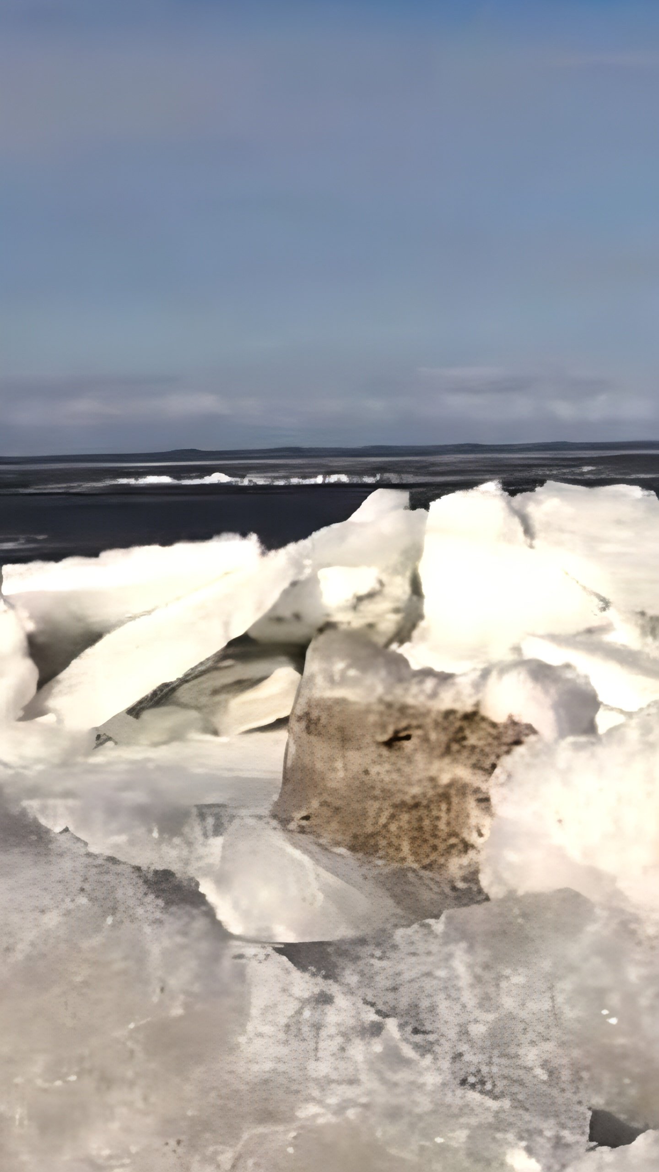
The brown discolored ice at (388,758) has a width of 0.66 m.
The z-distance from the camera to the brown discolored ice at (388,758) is 4.40 m.
